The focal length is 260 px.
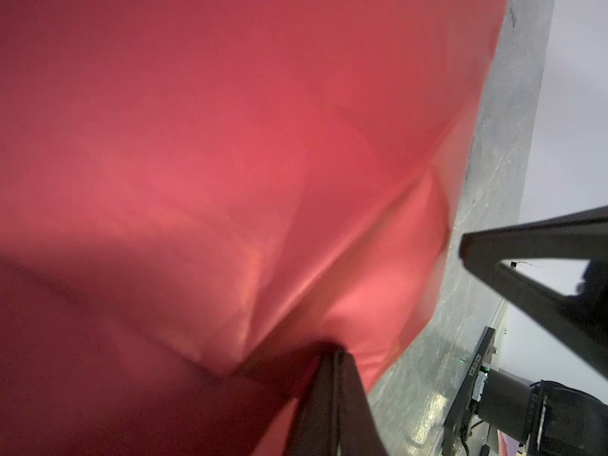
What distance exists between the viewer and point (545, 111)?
1.365ft

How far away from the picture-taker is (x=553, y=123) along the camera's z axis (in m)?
0.419

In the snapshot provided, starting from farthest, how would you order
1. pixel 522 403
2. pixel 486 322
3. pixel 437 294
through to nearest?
pixel 486 322 > pixel 522 403 > pixel 437 294

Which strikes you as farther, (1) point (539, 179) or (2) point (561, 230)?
(1) point (539, 179)

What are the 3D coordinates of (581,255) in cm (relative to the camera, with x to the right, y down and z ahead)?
(10.7, 1.0, 8.7)

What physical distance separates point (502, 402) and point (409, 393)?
235 mm

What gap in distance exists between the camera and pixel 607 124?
1.226ft

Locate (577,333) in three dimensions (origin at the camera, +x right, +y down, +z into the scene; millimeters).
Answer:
(111, 40, 93)

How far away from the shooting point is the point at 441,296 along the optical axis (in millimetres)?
182

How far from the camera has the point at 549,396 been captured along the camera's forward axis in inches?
10.62

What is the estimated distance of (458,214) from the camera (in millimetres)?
177

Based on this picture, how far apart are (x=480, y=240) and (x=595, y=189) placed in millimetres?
536

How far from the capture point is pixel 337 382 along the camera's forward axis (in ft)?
0.257

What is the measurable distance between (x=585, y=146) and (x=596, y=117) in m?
0.044

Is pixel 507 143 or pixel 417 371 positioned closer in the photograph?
pixel 417 371

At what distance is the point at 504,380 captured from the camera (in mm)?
306
